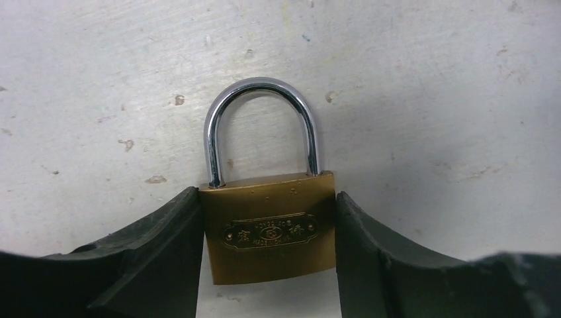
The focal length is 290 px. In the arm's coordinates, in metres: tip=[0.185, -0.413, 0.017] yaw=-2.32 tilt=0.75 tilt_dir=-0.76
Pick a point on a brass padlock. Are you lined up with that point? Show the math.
Brass padlock: pixel (267, 232)
Going straight down, the gripper lands at: (269, 195)
Gap right in the picture ≈ 0.000 m
Gap up in the picture ≈ -0.015 m
Picture right, in the arm's axes = (cos(yaw), sin(yaw)) = (cos(-2.32), sin(-2.32)) = (-0.681, -0.732)
Picture up, in the arm's axes = (-sin(yaw), cos(yaw)) = (0.732, -0.681)
Move = gap right × picture right + gap up × picture up = 0.000 × (-0.681, -0.732) + (-0.015) × (0.732, -0.681) = (-0.011, 0.010) m
New position = tip + move = (0.185, -0.413) + (-0.011, 0.010) = (0.174, -0.403) m
Length of the move = √((-0.011)² + 0.010²) = 0.015 m
Lined up (within 0.02 m)? 0.015 < 0.02, so yes
